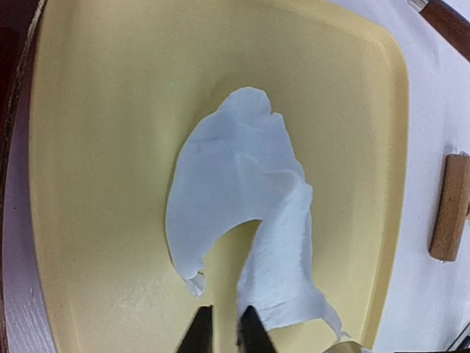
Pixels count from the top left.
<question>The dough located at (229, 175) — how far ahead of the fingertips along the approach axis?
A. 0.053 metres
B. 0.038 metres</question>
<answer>A</answer>
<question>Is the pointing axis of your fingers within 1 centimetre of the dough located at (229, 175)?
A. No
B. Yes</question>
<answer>A</answer>
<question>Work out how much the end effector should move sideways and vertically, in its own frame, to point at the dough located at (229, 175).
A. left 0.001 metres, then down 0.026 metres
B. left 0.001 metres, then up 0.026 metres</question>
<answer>B</answer>
